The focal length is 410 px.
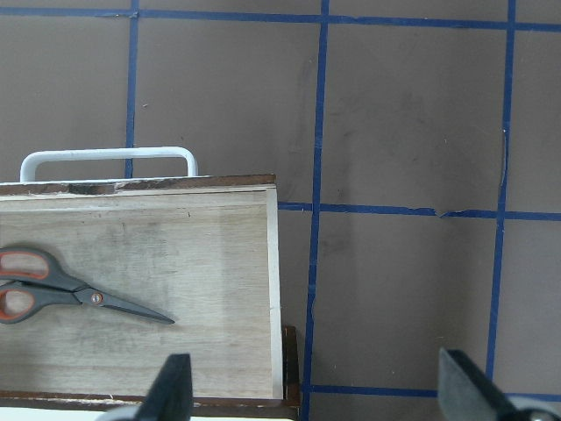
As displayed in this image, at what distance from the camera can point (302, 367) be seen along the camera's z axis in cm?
53.1

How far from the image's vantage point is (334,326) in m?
0.53

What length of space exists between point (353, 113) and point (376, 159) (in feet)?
0.21

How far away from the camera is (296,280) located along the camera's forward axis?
0.53 metres

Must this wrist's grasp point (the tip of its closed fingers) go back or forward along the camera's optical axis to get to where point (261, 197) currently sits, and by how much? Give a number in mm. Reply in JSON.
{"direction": "forward", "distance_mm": 216}

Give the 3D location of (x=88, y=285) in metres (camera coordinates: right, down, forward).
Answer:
(-0.194, 0.074, 0.409)

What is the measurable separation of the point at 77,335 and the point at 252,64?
0.37 m

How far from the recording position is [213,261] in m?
0.41

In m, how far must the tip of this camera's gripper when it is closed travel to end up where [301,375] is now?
0.40

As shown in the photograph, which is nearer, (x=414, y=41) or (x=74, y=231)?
(x=74, y=231)

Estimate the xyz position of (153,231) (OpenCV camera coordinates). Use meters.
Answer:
(-0.130, 0.019, 0.414)

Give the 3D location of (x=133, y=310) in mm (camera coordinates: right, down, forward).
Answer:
(-147, 98, 403)

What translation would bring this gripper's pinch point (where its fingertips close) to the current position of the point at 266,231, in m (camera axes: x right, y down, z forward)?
(-0.027, -0.038, 0.249)

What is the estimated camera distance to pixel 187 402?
0.14 meters

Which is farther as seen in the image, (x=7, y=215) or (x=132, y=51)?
(x=132, y=51)

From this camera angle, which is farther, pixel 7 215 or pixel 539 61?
pixel 539 61

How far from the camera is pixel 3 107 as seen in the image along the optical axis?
0.52 metres

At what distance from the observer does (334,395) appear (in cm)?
53.2

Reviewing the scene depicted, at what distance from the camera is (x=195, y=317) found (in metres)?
0.41

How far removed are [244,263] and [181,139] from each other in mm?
205

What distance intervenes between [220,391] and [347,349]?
0.630ft

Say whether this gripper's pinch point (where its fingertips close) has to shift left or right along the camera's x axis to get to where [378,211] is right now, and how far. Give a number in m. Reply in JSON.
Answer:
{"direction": "right", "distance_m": 0.111}

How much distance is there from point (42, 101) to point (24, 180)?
0.20 m

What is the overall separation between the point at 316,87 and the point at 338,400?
40.6cm

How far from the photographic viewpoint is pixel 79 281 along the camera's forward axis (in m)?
0.40
